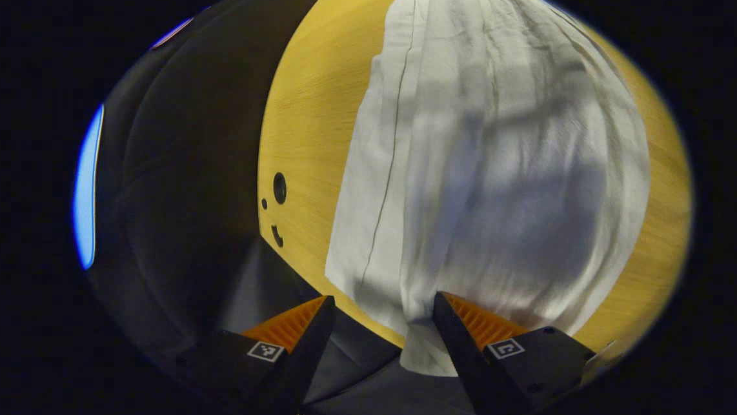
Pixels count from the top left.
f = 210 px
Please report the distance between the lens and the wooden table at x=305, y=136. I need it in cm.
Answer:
About 24.8 centimeters from the camera.
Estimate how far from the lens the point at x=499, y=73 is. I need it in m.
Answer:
Maybe 0.080 meters.
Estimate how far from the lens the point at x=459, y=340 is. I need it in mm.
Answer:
Roughly 81 millimeters.
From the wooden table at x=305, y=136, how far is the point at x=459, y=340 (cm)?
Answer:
Looks like 28.3 centimeters.
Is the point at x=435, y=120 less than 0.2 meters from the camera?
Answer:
yes
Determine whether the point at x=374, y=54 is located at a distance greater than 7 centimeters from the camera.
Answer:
yes
